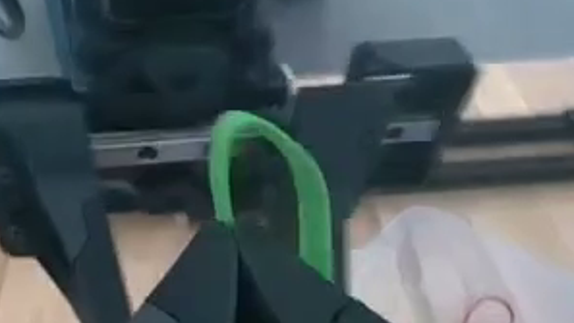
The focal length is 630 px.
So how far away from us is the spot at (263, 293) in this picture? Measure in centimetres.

8.1 centimetres

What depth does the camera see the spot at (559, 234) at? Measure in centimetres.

57.6 centimetres

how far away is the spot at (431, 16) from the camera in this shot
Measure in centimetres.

286.2 centimetres

